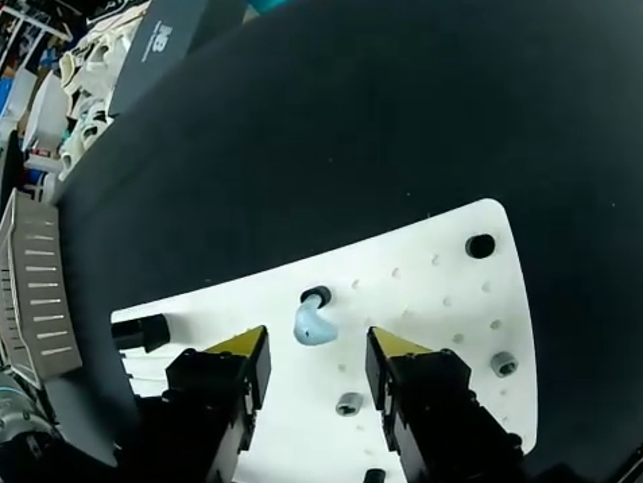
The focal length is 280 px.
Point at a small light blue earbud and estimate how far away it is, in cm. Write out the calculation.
Position in the image: (313, 321)
Edge pixels: (300, 301), (321, 344)
Size in the image = sqrt((321 - 300)^2 + (344 - 301)^2) = 48 px
Actual size ≈ 1.9 cm
Depth = focal length * actual size / size in the image = 280 * 1.9 / 48 = 11.1 cm
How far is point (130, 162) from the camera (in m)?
0.209
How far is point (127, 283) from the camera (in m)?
0.199
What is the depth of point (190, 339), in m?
0.162
